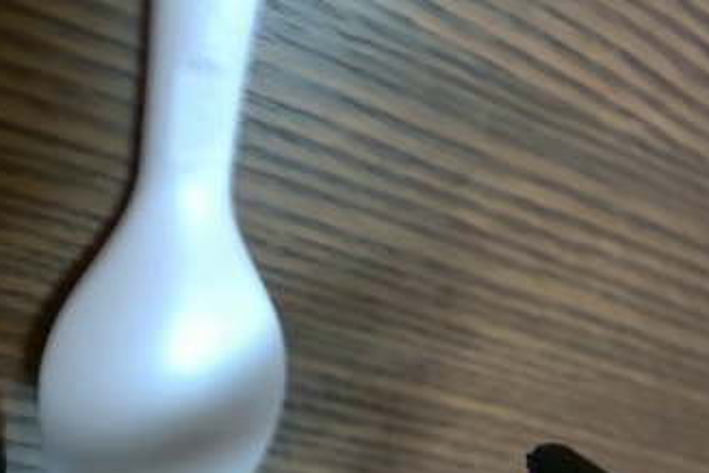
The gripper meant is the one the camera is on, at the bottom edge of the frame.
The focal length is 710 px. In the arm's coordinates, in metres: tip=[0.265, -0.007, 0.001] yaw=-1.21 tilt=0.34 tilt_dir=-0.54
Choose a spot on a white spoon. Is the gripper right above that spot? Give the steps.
White spoon: at (163, 367)
Where the gripper would land: (241, 422)
Offset right in the image ≈ -0.012 m
Offset up in the image ≈ 0.012 m
Image right, in the arm's axes = (cos(yaw), sin(yaw)) = (cos(-1.21), sin(-1.21)) = (0.353, -0.936)
Image up, in the arm's axes = (-sin(yaw), cos(yaw)) = (0.936, 0.353)
Move = offset right · image right + offset up · image up = -0.012 · (0.353, -0.936) + 0.012 · (0.936, 0.353) = (0.007, 0.015) m
New position = tip + move = (0.265, -0.007) + (0.007, 0.015) = (0.272, 0.008) m
Length of the move = √(0.007² + 0.015²) = 0.017 m
Lined up (within 0.02 m)? 0.017 < 0.02, so yes
